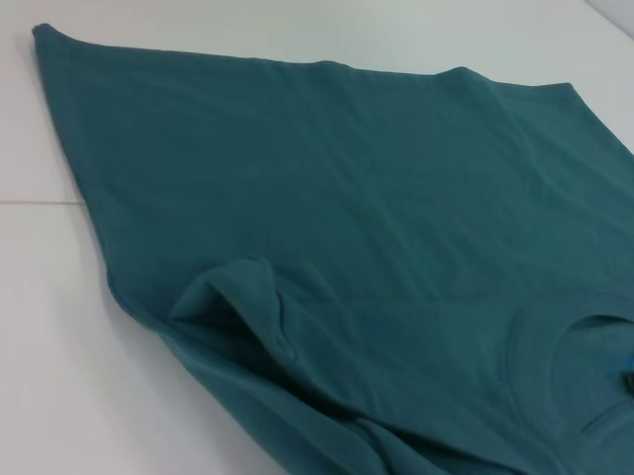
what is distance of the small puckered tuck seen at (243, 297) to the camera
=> Approximately 28.3cm.
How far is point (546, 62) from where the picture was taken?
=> Approximately 71.5cm.
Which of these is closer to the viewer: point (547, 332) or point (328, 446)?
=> Point (328, 446).
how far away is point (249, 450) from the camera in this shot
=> Approximately 24.0cm.
